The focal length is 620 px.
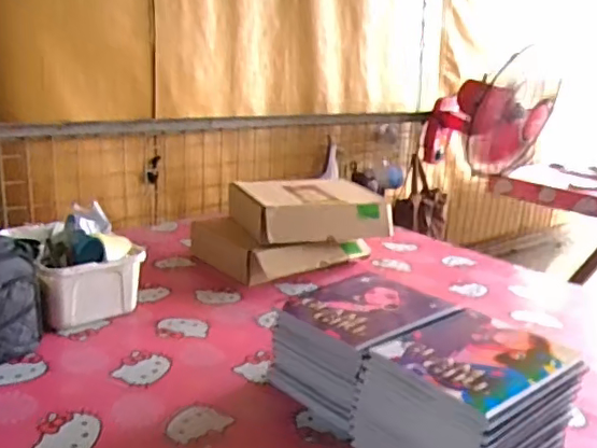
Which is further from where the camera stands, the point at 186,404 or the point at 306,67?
the point at 306,67

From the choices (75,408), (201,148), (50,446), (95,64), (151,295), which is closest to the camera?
(50,446)

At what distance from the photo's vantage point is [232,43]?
1640 millimetres

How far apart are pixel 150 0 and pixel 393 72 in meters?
0.916

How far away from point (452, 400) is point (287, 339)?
25.1 cm

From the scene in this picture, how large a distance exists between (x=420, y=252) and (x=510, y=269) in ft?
0.708

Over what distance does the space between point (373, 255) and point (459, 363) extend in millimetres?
687

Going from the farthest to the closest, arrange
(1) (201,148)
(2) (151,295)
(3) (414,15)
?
1. (3) (414,15)
2. (1) (201,148)
3. (2) (151,295)

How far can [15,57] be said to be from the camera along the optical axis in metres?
1.252

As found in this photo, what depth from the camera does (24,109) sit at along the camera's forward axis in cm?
128.1

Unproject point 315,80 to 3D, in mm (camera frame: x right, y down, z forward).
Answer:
(52, -432, 1856)

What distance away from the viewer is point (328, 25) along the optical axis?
185.5cm

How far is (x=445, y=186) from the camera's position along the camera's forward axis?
7.621ft

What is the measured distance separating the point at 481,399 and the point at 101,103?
1.113m

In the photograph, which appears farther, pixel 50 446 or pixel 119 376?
pixel 119 376

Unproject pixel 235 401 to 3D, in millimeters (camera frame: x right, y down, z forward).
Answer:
(-81, 226, 784)

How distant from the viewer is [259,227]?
45.14 inches

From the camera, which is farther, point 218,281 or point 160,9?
point 160,9

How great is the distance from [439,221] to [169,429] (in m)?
1.532

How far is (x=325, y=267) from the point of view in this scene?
1195mm

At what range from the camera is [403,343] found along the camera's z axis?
0.692 metres

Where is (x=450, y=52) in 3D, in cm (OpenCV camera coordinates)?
(55.2, -62.5, 226.1)

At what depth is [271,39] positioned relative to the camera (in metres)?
1.725
